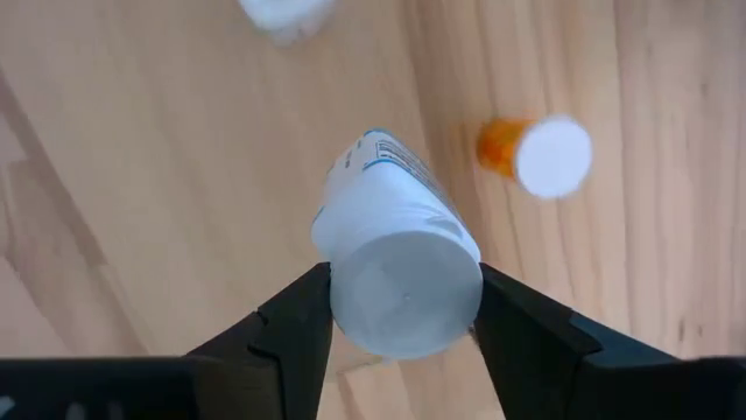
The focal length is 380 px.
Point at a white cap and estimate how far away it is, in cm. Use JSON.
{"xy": [555, 149], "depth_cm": 21.0}
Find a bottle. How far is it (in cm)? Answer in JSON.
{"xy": [394, 243], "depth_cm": 8.7}
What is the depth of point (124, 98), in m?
0.194
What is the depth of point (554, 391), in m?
0.065
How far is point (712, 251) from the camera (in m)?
0.326
